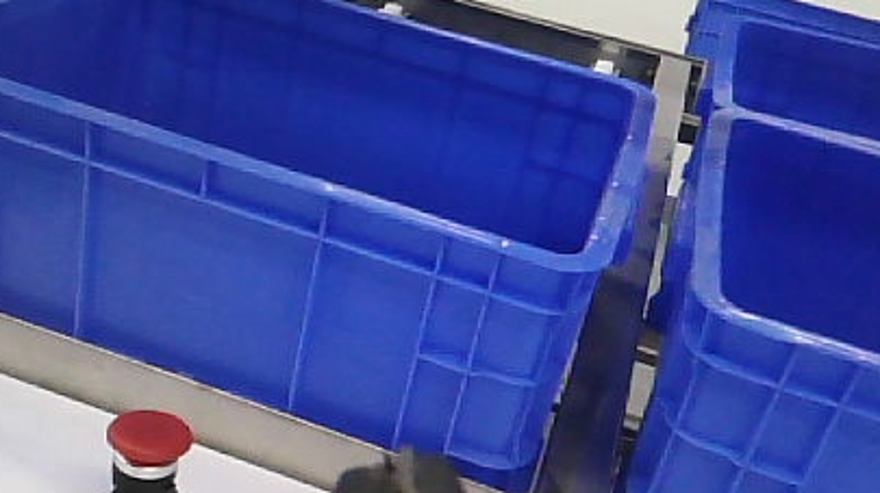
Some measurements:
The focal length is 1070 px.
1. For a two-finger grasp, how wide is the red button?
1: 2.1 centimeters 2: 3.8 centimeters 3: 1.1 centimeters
2
